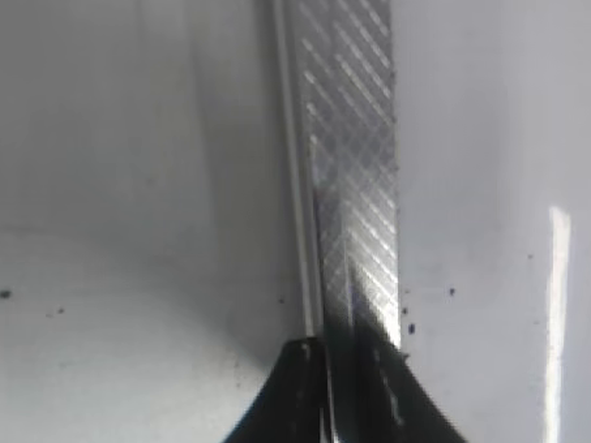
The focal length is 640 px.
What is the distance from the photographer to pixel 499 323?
0.13 m

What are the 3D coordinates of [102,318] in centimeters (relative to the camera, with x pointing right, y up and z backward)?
(-3.3, -1.7, -11.2)

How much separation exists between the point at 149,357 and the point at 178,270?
0.057ft

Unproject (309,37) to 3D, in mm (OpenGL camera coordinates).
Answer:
(2, 29, -99)

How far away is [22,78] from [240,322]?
0.174 ft

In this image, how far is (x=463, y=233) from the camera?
118mm

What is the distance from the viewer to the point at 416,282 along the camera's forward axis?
0.388 feet

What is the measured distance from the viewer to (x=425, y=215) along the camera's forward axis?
115 millimetres

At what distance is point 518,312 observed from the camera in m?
0.13

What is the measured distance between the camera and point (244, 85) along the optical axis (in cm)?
10.2

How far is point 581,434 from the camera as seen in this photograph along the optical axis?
14.2 centimetres

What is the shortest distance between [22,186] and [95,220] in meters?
0.01

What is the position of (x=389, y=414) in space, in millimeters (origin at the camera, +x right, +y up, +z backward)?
(13, -27, -89)

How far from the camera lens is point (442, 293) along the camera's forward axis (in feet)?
0.40

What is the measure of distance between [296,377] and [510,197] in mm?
53

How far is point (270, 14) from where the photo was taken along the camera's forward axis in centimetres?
10.0

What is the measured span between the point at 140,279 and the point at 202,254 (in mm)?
11

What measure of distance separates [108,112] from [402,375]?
0.06 metres
